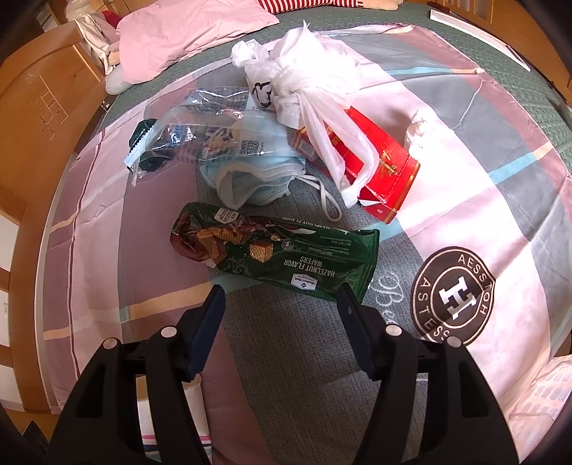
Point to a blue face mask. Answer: (257, 171)
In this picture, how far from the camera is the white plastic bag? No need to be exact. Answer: about 113 mm
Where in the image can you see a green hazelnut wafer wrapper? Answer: (282, 256)
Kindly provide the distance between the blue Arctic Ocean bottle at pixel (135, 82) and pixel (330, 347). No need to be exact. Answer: I don't see a blue Arctic Ocean bottle.
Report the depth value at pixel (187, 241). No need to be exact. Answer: about 139 mm
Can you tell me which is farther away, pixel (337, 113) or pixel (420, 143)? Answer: pixel (420, 143)
